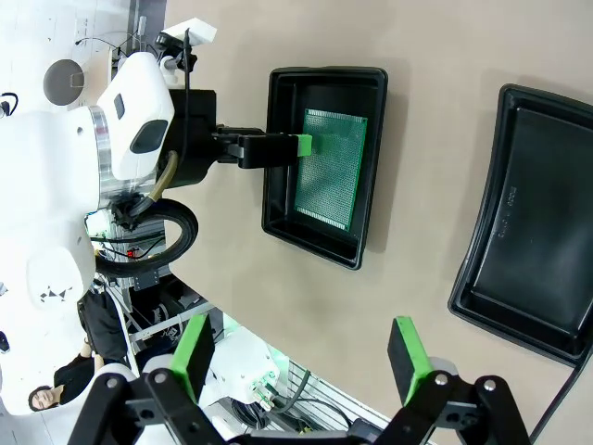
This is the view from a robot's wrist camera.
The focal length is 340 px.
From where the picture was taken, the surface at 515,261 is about 23.5 cm away.
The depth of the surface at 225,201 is 49.2 cm.
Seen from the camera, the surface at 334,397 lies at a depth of 63.7 cm.
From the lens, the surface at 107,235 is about 145.9 cm away.
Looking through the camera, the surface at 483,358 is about 27.0 cm away.
